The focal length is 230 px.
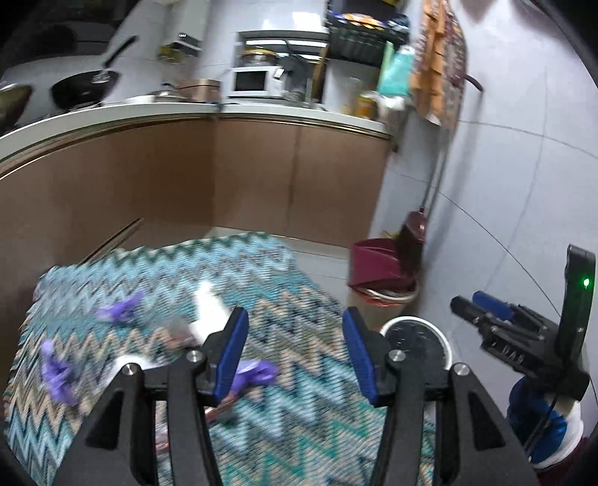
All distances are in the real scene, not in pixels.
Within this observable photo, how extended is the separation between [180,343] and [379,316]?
66.7 centimetres

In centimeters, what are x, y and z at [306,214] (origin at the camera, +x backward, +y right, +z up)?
(-122.7, 5.6, 20.4)

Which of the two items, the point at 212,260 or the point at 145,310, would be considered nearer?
the point at 145,310

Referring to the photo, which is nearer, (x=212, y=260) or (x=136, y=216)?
(x=212, y=260)

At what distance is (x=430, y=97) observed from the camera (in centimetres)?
62.3

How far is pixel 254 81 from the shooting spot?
4.208ft

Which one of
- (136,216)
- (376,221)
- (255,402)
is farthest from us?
(376,221)

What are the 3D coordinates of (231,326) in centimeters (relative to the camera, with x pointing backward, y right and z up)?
(-9.9, -3.0, -3.4)

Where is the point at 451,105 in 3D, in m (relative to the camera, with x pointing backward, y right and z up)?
(-0.554, 0.558, 0.524)

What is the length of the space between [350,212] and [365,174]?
0.739 feet

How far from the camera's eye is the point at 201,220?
1140 mm

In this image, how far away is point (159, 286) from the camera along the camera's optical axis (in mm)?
351

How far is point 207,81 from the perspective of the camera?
1.097 m

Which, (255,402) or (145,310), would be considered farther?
(145,310)

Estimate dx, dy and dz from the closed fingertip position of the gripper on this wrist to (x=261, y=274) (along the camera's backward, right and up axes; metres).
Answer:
(-0.294, -0.063, -0.008)

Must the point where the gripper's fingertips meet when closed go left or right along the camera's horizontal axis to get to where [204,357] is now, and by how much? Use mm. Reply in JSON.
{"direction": "left", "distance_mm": 34}

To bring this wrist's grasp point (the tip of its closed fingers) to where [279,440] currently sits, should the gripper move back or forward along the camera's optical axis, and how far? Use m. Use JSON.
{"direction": "forward", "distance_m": 0.053}

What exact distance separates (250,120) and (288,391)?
113.0cm

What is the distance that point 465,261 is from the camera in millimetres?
555

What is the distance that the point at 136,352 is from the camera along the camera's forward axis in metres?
0.237

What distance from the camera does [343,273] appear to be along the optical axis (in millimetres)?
1235

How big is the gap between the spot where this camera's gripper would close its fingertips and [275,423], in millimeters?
172

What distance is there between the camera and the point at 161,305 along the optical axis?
1.044 feet

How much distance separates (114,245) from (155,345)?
1.560 ft

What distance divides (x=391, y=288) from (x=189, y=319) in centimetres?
62.4

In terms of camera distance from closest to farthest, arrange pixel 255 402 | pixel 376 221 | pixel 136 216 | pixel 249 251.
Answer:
1. pixel 255 402
2. pixel 249 251
3. pixel 136 216
4. pixel 376 221

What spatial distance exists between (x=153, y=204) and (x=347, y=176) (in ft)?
2.916
